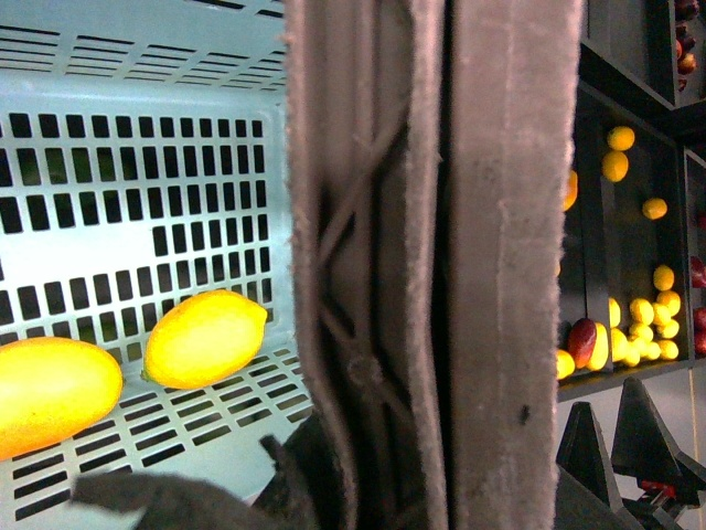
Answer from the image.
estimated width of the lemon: 0.076 m
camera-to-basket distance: 0.292 m
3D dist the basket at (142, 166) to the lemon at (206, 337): 0.122 m
